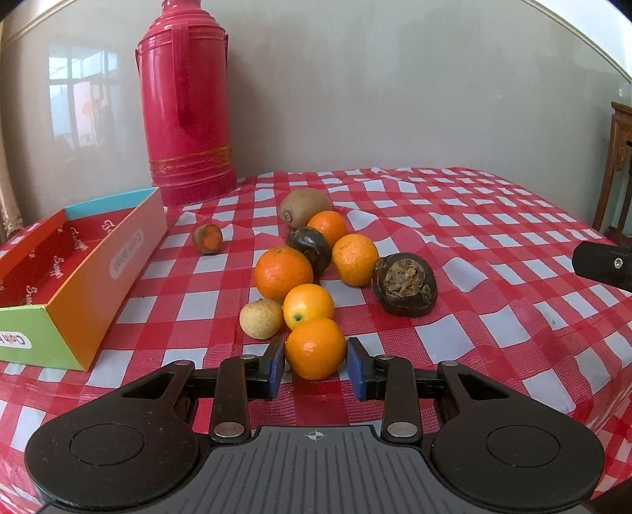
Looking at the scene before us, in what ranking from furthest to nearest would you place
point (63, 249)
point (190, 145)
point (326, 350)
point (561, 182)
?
1. point (561, 182)
2. point (190, 145)
3. point (63, 249)
4. point (326, 350)

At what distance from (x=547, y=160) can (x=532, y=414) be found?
91.1 cm

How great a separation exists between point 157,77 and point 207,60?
77 mm

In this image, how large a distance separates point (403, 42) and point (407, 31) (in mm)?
28

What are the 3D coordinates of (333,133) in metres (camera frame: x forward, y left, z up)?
(0.540, -0.035, 0.277)

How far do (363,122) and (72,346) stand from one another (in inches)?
23.14

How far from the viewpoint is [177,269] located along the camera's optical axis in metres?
0.261

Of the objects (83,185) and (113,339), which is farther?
(83,185)

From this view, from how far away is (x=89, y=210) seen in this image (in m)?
0.304

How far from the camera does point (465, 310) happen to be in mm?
189

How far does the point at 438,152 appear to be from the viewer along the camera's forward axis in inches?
22.97

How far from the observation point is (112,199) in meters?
0.306

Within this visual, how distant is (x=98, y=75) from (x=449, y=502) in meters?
0.742

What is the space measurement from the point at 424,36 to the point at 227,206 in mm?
538

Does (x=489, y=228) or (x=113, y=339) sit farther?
(x=489, y=228)

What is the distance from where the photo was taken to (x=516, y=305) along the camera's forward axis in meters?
0.185

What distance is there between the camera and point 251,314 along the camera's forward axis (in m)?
0.173

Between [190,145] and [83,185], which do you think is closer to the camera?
[190,145]

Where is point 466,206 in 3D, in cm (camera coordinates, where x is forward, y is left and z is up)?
(38.3, -21.9, 9.7)

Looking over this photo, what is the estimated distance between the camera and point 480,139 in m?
0.575

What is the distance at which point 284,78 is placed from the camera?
18.50 inches

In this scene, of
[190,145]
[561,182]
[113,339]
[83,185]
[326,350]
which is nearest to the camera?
[326,350]

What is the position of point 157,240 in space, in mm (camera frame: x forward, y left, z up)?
(302, 180, 37)
